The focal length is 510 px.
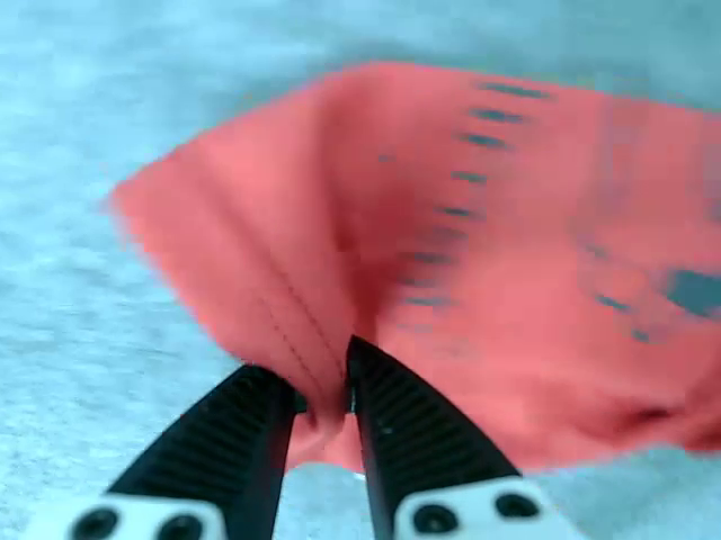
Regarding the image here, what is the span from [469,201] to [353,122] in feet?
0.126

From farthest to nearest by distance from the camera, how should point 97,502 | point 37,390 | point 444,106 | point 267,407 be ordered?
point 37,390, point 444,106, point 267,407, point 97,502

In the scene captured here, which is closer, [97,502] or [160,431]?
[97,502]

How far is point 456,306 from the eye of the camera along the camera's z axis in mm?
154

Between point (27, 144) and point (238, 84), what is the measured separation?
0.055m

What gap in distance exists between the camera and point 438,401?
10.1 centimetres

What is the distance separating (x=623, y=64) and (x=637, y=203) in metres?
0.036

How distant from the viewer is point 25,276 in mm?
150

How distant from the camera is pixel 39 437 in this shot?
0.192 metres

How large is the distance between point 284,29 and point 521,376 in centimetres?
12.6

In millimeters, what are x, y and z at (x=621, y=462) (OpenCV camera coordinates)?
(123, 89, 230)

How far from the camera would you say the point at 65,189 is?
0.135 m

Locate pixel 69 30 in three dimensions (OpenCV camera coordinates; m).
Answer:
(-0.062, -0.052, 0.114)

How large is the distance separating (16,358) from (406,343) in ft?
0.416

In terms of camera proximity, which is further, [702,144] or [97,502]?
[702,144]

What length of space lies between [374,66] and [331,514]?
0.200 metres

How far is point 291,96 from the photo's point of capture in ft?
0.397

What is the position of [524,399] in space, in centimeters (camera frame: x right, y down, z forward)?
(6.1, 4.7, 17.6)

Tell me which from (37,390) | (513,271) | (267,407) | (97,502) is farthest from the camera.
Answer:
(37,390)

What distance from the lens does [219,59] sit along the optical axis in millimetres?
120

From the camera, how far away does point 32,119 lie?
0.408 ft

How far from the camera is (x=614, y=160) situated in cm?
13.2

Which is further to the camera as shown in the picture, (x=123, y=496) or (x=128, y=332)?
(x=128, y=332)
